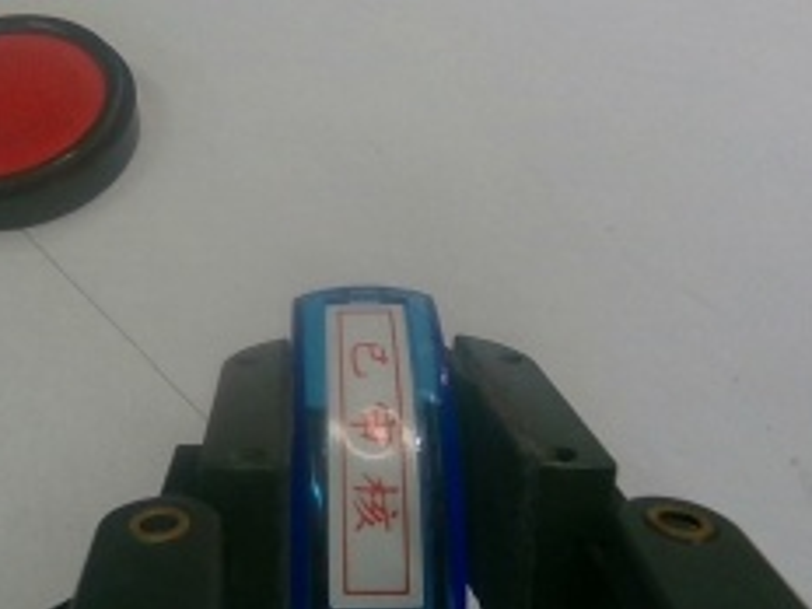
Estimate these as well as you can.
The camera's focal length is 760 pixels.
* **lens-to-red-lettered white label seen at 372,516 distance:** 8.3 centimeters
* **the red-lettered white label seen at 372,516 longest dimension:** 3.7 centimeters
